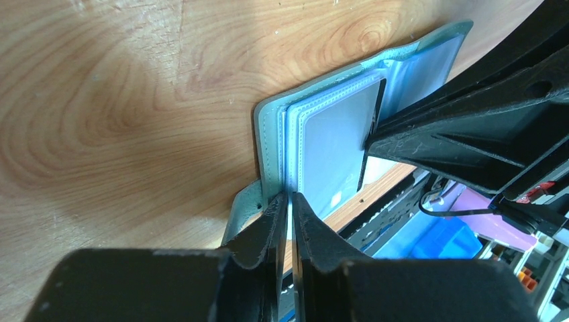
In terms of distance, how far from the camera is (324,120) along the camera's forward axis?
0.130m

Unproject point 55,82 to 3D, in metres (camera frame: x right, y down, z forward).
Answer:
(-0.052, -0.018, 0.063)

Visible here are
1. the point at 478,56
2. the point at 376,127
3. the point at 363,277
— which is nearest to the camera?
the point at 363,277

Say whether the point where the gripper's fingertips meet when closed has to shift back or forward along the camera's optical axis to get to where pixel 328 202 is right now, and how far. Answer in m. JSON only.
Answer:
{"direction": "forward", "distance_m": 0.027}

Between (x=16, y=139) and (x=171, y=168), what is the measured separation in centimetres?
4.0

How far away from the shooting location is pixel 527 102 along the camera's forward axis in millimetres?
125

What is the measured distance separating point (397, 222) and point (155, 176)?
363 millimetres

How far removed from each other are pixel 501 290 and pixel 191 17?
84mm

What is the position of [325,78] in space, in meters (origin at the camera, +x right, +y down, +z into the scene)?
(0.015, -0.036, 0.123)

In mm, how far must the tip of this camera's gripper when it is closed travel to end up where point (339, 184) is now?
41

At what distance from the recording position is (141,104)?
0.079m

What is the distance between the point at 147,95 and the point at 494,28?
27.6cm

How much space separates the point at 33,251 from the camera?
3.19 inches

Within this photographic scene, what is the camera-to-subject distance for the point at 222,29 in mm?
83

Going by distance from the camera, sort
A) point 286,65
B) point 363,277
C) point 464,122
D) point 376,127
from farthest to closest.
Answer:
point 376,127
point 464,122
point 286,65
point 363,277

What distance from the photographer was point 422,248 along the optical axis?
0.706 m

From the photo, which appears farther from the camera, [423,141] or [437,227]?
[437,227]

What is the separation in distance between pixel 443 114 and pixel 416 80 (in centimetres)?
3.7

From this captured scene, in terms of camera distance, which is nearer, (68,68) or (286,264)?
(68,68)

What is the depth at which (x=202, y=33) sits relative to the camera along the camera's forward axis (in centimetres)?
8.0

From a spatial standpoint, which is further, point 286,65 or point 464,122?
point 464,122

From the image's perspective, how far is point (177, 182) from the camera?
4.03 inches

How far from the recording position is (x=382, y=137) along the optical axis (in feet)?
0.524

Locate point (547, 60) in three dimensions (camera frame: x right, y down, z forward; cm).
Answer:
(11.2, -4.5, 12.5)

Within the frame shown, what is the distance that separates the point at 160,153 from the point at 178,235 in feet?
0.138

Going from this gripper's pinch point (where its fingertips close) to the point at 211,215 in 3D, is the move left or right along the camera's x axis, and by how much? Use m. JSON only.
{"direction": "left", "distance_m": 0.033}

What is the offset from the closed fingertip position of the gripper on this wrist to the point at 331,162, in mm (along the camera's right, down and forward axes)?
(23, -18, 5)
